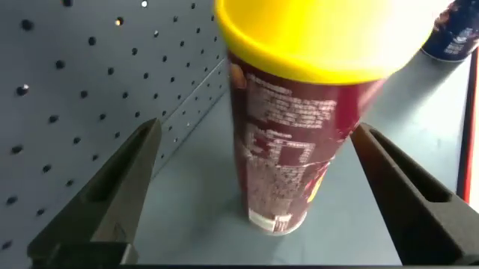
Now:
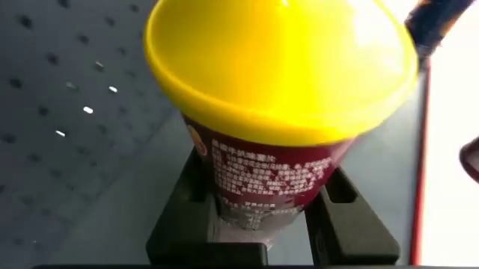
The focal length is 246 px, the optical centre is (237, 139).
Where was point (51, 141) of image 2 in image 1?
[128, 121]
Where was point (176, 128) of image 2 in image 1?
[222, 116]
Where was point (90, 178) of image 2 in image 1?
[152, 157]
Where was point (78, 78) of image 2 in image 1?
[150, 67]
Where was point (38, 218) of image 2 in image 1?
hidden
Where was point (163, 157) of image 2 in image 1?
[212, 141]
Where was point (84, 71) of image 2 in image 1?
[154, 61]
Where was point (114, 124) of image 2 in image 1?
[173, 109]
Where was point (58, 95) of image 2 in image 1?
[136, 81]
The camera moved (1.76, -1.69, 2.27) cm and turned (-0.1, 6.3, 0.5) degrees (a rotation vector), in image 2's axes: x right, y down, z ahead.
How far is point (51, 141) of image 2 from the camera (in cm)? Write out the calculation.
In image 1: (128, 121)
Lens distortion: small
With the camera's turn undone = (128, 121) rotated by (0.1, -6.3, -0.5) degrees = (94, 121)
Parallax in x = 94 - 51 = 43 px
Pixels from centre = 94 - 237 = -143 px
Depth = (focal length × move right - pixels from centre × move ahead) / parallax = (246 × 1.76 - (-143) × 2.27) / 43 = (432.96 - (-324.61)) / 43 = 757.57 / 43 = 17.6 cm
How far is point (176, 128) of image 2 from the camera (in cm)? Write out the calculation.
In image 1: (222, 116)
Lens distortion: small
With the camera's turn undone = (222, 116) rotated by (0.1, -6.3, -0.5) degrees = (194, 116)
Parallax in x = 194 - 176 = 18 px
Pixels from centre = 194 - 237 = -43 px
Depth = (focal length × move right - pixels from centre × move ahead) / parallax = (246 × 1.76 - (-43) × 2.27) / 18 = (432.96 - (-97.61)) / 18 = 530.57 / 18 = 29.5 cm
